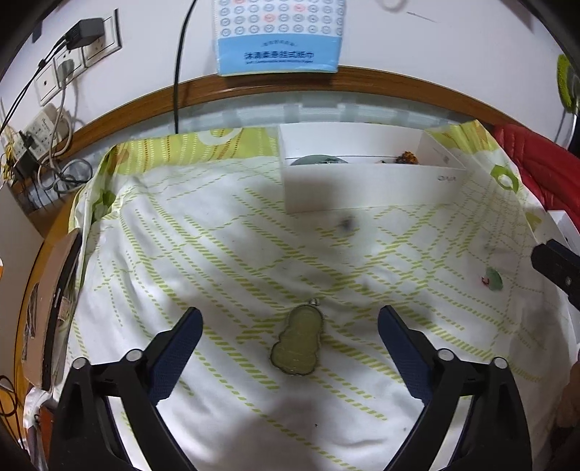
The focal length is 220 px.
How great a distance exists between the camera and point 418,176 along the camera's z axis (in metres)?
0.169

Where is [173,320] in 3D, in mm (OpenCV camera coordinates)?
(-79, 57, 129)

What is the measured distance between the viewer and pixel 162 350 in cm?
6.6

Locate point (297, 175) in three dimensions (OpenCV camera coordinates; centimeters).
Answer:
(0.6, -4.5, 16.4)

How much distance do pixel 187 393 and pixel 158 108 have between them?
0.351 metres

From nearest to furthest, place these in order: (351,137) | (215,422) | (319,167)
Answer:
1. (215,422)
2. (319,167)
3. (351,137)

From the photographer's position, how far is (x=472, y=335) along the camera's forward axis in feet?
0.351

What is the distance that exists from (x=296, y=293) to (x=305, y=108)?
299mm

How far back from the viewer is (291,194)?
176mm

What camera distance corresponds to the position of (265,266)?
0.155 meters

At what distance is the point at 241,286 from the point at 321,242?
68 mm

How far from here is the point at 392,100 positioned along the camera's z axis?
294 millimetres

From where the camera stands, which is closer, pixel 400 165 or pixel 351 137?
pixel 400 165

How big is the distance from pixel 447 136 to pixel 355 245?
0.297m

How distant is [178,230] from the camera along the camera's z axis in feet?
0.591

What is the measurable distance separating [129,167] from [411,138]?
0.383 meters

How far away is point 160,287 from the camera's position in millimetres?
143

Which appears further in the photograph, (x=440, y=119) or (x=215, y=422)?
(x=440, y=119)

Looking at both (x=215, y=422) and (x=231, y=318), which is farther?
(x=231, y=318)

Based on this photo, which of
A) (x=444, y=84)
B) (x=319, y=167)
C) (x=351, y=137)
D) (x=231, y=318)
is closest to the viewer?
(x=231, y=318)

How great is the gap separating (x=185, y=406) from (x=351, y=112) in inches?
16.17

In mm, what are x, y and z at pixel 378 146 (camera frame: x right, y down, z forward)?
(106, -109, 241)

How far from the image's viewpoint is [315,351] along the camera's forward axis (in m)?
0.115
